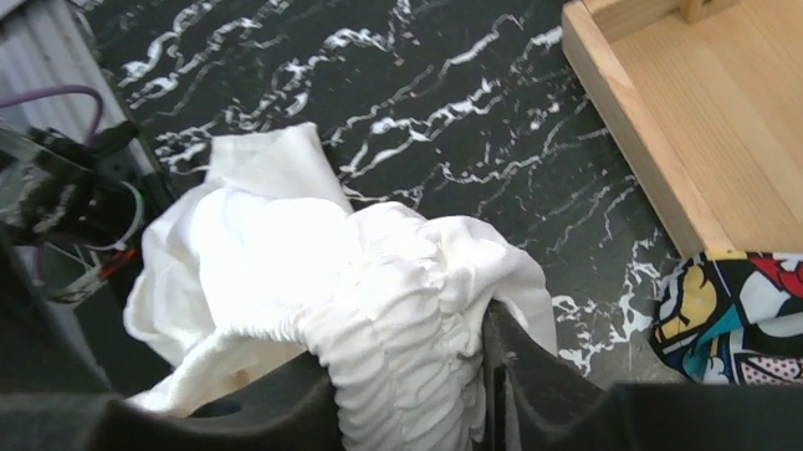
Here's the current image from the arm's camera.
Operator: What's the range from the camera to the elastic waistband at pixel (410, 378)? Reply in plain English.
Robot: The depth is 111 mm.
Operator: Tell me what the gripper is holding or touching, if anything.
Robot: It is holding a gathered white piece of fabric.
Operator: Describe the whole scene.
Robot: A dark surface with white marble-like veining fills most of the background, with a light wooden tray or box at the upper right and a brightly patterned cloth below it. In the foreground, bunched white fabric sits between the dark jaws of a gripper. On the left are some blurry dark equipment and cables, including a purple one.
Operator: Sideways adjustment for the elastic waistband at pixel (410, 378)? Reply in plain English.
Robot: My estimate is 3 mm left.
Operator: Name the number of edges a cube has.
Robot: A cube has 12 edges.
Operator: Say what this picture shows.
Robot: A robot gripper is holding a bunched-up white cloth item above a black surface with white marble-like veins, near a light wooden tray and a colorful patterned fabric.
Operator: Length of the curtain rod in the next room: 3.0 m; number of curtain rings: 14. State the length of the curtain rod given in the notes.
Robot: 3.0 m
